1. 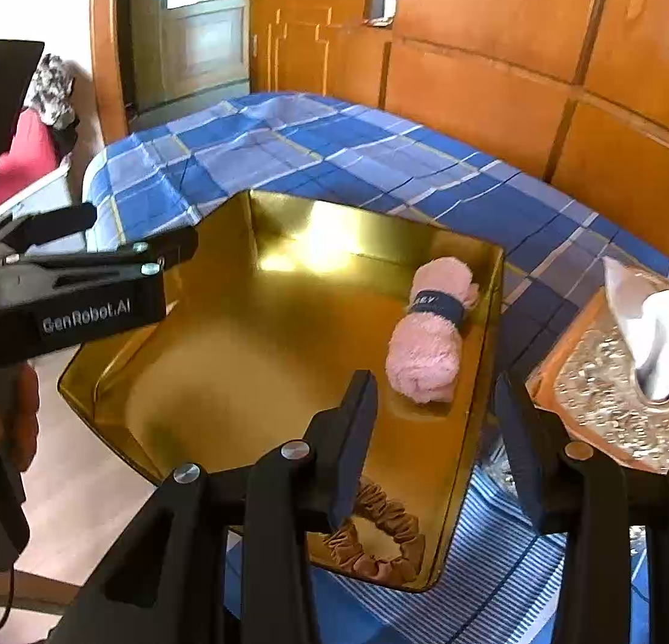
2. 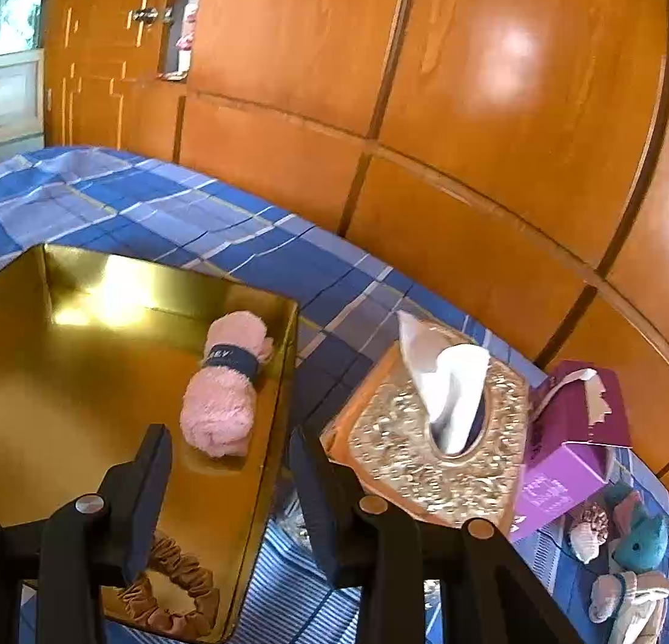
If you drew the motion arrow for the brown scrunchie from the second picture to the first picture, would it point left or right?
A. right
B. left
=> A. right
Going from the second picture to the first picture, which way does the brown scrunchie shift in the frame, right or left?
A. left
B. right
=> B. right
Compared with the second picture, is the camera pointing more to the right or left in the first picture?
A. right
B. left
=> B. left
